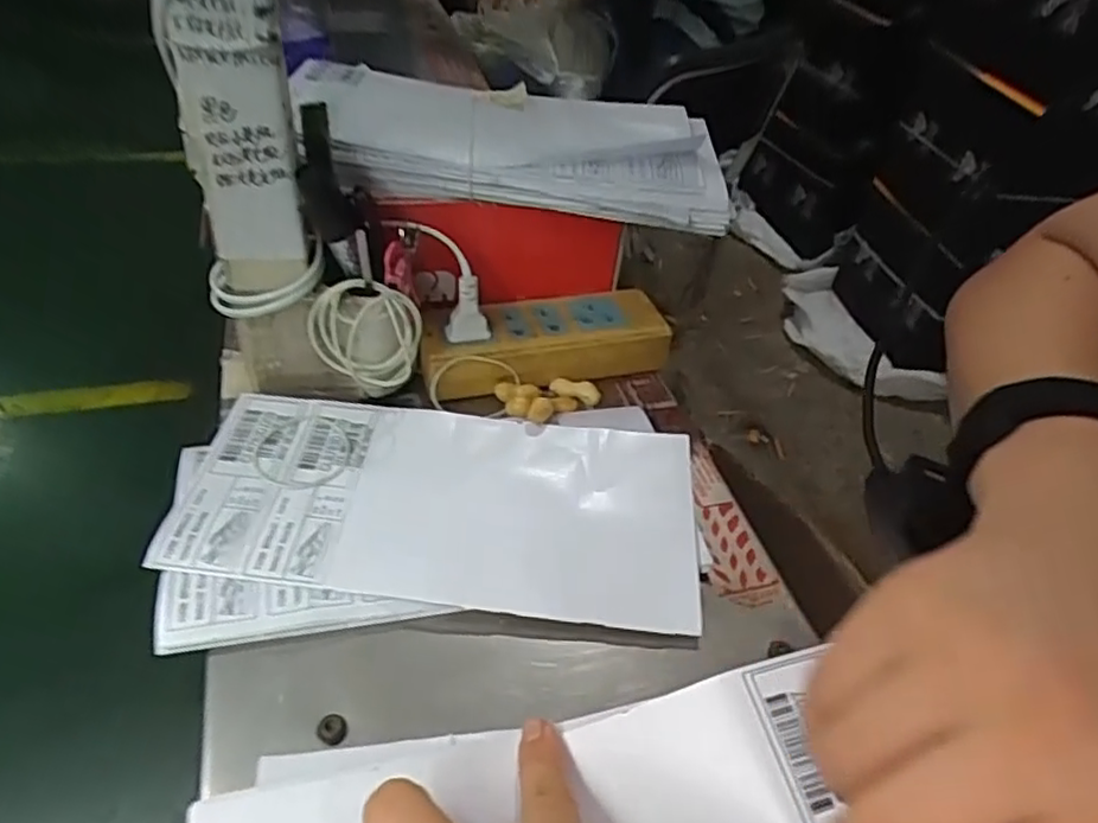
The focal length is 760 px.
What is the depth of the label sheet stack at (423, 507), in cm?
38.5
